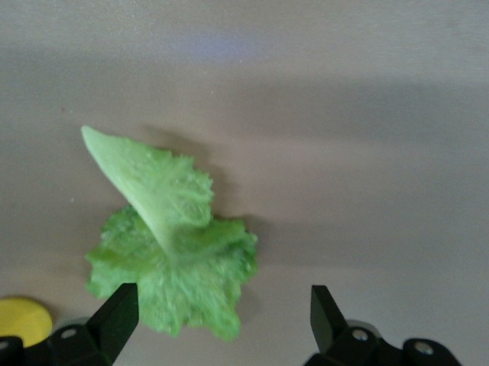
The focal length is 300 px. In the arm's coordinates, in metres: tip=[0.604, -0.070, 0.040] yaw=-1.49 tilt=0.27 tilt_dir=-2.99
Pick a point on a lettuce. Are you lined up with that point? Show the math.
Lettuce: at (189, 259)
Where the gripper would land: (228, 253)
Gap right in the image ≈ -0.024 m
Gap up in the image ≈ 0.004 m
Image right, in the arm's axes = (cos(yaw), sin(yaw)) = (cos(-1.49), sin(-1.49)) = (0.081, -0.997)
Image up, in the arm's axes = (-sin(yaw), cos(yaw)) = (0.997, 0.081)
Move = gap right × image right + gap up × image up = -0.024 × (0.081, -0.997) + 0.004 × (0.997, 0.081) = (0.002, 0.024) m
Goal = tip + move = (0.604, -0.070) + (0.002, 0.024) = (0.606, -0.046) m
Distance to move = √(0.002² + 0.024²) = 0.024 m
Lined up (within 0.02 m)? 0.024 ≥ 0.02, so no
